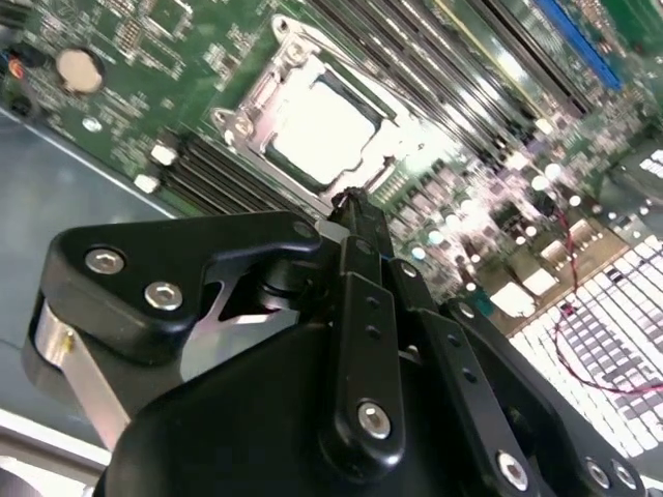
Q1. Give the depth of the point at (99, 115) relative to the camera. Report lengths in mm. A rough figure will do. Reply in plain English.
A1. It's 219 mm away.

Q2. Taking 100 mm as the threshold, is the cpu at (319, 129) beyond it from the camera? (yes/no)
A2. yes

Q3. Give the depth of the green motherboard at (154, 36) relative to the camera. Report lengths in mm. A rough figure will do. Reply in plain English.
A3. 200 mm or so.

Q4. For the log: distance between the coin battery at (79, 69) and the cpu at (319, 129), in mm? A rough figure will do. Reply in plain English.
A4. About 123 mm, straight-line.

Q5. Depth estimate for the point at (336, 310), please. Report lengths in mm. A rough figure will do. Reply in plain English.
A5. About 93 mm.

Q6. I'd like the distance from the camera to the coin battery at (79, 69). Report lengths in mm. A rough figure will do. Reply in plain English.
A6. 202 mm from the camera.

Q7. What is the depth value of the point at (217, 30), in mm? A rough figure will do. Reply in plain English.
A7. Roughly 198 mm.

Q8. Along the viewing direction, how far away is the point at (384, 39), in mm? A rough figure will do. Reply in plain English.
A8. 199 mm, roughly.

